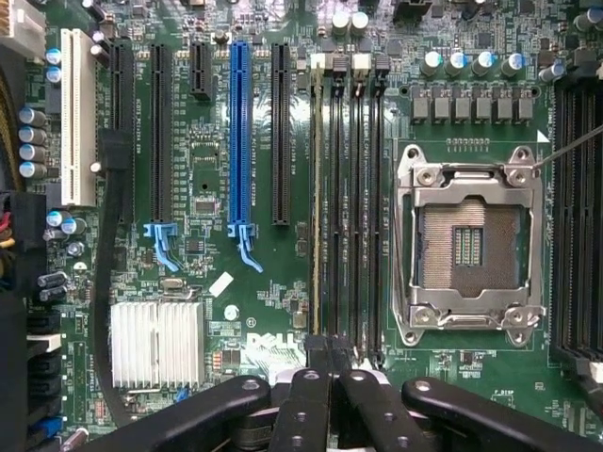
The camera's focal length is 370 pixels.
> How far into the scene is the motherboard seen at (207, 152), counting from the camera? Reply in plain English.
The motherboard seen at (207, 152) has a depth from the camera of 19.3 centimeters.
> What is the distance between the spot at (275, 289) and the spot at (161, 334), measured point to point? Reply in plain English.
Measured point to point, the spot at (275, 289) and the spot at (161, 334) are 6.1 centimeters apart.
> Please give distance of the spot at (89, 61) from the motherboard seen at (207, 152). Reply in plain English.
Taking depth into account, the spot at (89, 61) and the motherboard seen at (207, 152) are 7.4 centimeters apart.
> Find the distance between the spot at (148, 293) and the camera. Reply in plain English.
Along the camera's viewing axis, the spot at (148, 293) is 19.5 centimeters out.
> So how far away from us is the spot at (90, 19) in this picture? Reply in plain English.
The z-distance from the camera to the spot at (90, 19) is 19.2 centimeters.
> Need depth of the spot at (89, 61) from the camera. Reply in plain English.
Measured from the camera, the spot at (89, 61) is 18.6 centimeters away.
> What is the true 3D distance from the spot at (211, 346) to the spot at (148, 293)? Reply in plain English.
distance from the spot at (211, 346) to the spot at (148, 293) is roughly 4.3 centimeters
